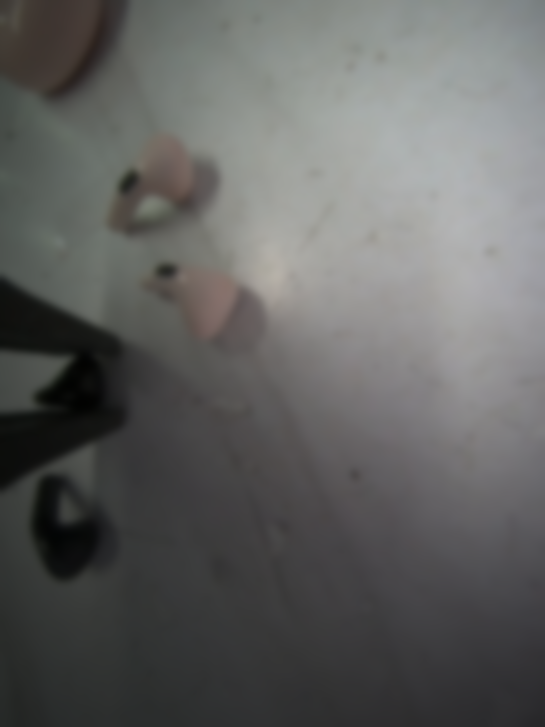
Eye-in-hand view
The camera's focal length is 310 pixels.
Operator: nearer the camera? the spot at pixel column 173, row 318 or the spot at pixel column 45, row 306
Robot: the spot at pixel column 45, row 306
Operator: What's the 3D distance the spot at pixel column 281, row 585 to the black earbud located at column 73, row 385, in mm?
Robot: 77 mm
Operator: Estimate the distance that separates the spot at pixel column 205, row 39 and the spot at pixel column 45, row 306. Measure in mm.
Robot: 91 mm
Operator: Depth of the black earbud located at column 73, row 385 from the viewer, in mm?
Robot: 93 mm
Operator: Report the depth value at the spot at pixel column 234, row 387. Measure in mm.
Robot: 78 mm
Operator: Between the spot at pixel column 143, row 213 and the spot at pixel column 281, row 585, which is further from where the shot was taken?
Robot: the spot at pixel column 143, row 213
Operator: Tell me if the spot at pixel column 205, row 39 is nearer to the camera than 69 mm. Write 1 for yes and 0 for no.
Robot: 0
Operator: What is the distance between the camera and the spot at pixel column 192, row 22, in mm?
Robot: 98 mm
